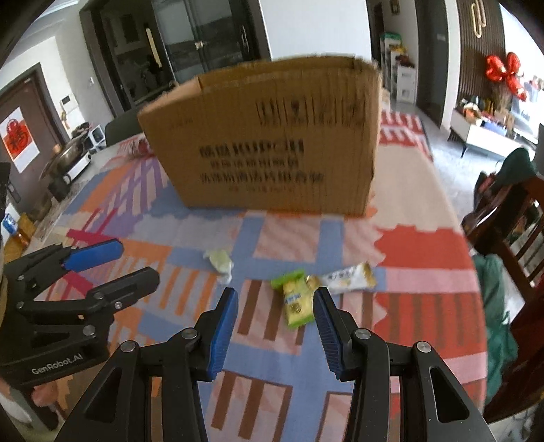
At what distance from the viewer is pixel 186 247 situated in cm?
23.4

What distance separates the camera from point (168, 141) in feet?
0.632

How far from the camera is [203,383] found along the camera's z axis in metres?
0.130

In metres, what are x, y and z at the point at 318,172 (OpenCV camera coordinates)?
(0.041, -0.043, 0.186)

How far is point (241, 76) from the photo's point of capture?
25.0cm

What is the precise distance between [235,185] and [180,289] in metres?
0.122

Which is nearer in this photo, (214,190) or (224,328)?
(224,328)

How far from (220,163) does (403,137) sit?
0.334 metres

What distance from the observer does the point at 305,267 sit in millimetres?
190

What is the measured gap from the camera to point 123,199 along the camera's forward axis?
0.356m

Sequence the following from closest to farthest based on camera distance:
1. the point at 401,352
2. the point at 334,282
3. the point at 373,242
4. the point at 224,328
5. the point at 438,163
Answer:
the point at 401,352
the point at 224,328
the point at 334,282
the point at 373,242
the point at 438,163

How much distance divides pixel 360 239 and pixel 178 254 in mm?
198

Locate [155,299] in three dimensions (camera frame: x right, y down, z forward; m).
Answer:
(-0.124, 0.080, 0.192)

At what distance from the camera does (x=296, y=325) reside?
15.2cm

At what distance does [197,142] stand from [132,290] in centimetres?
14.3

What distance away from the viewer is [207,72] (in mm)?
1240

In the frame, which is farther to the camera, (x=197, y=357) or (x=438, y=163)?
(x=438, y=163)

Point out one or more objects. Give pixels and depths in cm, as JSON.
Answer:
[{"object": "pale green wrapped candy", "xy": [220, 261], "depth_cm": 20.0}, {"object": "white snack bar", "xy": [349, 275], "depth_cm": 16.7}, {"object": "yellow-green snack packet", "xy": [297, 302], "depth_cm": 15.7}]
